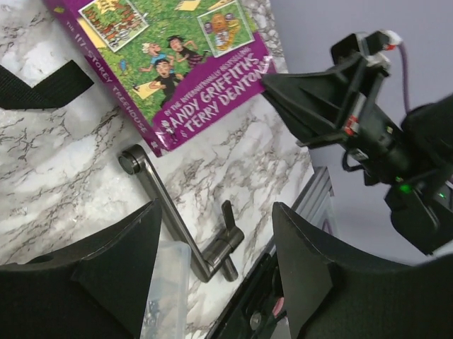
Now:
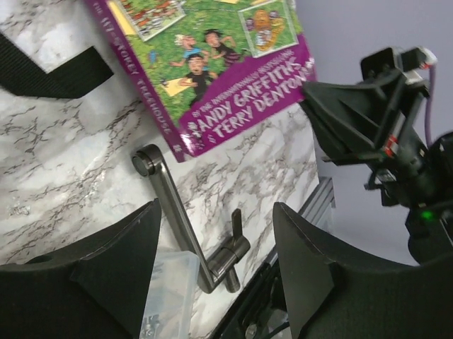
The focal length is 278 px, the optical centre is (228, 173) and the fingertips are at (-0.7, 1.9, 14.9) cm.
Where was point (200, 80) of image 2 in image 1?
[168, 82]
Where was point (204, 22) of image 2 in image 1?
[167, 30]
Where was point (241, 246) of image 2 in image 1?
[234, 237]
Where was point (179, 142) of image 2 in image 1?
[155, 139]
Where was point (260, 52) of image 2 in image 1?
[220, 52]
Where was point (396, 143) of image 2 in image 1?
[357, 122]
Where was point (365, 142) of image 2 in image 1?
[326, 124]
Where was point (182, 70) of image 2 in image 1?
[151, 75]
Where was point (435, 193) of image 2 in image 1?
[410, 167]
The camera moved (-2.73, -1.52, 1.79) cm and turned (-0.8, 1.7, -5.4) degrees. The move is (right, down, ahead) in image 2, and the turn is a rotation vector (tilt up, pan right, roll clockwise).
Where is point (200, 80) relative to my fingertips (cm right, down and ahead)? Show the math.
Match in image 1: (168, 82)
Lens distortion: small
With the camera's turn undone = (168, 82) rotated by (0.8, -1.7, 5.4) degrees = (168, 71)
Parallax in x = 168 − 200 = -32 px
Pixels from centre = 168 − 228 = -60 px
Depth = (focal length × move right − pixels from centre × move ahead) / parallax = (278 × (-2.73) − (-60) × 1.79) / (-32) = (-758.94 − (-107.4)) / (-32) = -651.54 / (-32) = 20.4 cm
Right of the camera = (x − centre x) × depth / focal length = (200 − 228) × 20.4 / 278 = -2.1 cm
Down from the camera = (y − centre y) × depth / focal length = (80 − 173) × 20.4 / 278 = -6.8 cm
Offset = (right, down, depth) − fingertips = (-2.1, -6.8, 20.4) − (-0.7, 1.9, 14.9) = (-1.4, -8.7, 5.5) cm
Between the fingers? no
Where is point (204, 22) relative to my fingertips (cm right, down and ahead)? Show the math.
Match in image 1: (167, 30)
Lens distortion: small
With the camera's turn undone = (167, 30) rotated by (0.8, -1.7, 5.4) degrees = (172, 19)
Parallax in x = 172 − 204 = -32 px
Pixels from centre = 172 − 228 = -56 px
Depth = (focal length × move right − pixels from centre × move ahead) / parallax = (278 × (-2.73) − (-56) × 1.79) / (-32) = (-758.94 − (-100.24)) / (-32) = -658.7 / (-32) = 20.6 cm
Right of the camera = (x − centre x) × depth / focal length = (204 − 228) × 20.6 / 278 = -1.8 cm
Down from the camera = (y − centre y) × depth / focal length = (22 − 173) × 20.6 / 278 = -11.2 cm
Offset = (right, down, depth) − fingertips = (-1.8, -11.2, 20.6) − (-0.7, 1.9, 14.9) = (-1.1, -13.1, 5.7) cm
Between the fingers? no
